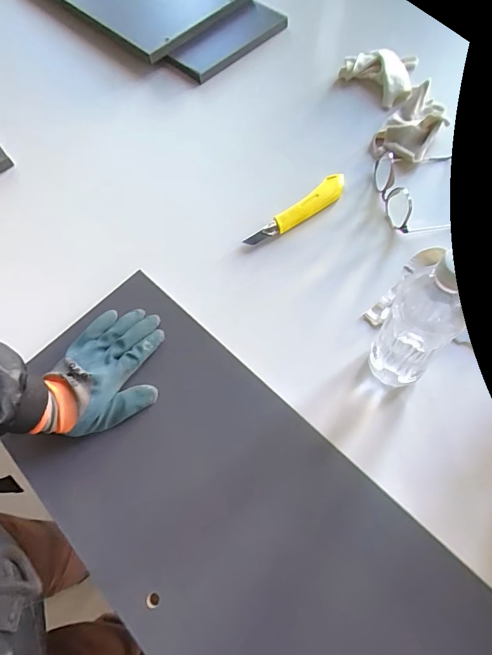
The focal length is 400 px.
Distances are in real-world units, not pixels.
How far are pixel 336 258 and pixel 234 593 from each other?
0.42m

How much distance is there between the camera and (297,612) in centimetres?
38.4

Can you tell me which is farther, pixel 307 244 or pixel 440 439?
pixel 307 244

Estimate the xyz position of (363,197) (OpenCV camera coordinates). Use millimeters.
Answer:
(179, -197, 610)

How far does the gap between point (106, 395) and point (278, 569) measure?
0.848 feet

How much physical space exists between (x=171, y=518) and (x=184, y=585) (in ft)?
0.21

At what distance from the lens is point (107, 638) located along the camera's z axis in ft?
2.08

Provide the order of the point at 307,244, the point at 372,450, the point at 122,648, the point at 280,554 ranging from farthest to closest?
the point at 122,648 → the point at 307,244 → the point at 372,450 → the point at 280,554

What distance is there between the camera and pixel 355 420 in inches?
18.20

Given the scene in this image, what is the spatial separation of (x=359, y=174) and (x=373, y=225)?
11.3 cm

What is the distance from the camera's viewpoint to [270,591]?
39.4 centimetres

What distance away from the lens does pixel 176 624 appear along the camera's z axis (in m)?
0.39

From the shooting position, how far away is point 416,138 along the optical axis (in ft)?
2.10

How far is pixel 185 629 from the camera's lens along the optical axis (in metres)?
0.38

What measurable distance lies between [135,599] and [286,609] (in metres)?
0.15

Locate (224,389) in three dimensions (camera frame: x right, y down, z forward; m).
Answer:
(-0.026, 0.074, 0.478)

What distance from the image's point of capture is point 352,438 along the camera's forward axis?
0.46 m

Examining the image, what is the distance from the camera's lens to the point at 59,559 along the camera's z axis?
29.24 inches

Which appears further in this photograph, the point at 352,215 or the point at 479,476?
the point at 352,215

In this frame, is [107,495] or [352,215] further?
[352,215]

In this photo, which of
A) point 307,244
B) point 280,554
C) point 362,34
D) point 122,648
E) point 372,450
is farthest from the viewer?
point 362,34

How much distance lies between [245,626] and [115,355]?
31.4 cm

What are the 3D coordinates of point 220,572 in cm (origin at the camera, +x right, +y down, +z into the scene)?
(-2.6, 24.7, 40.4)
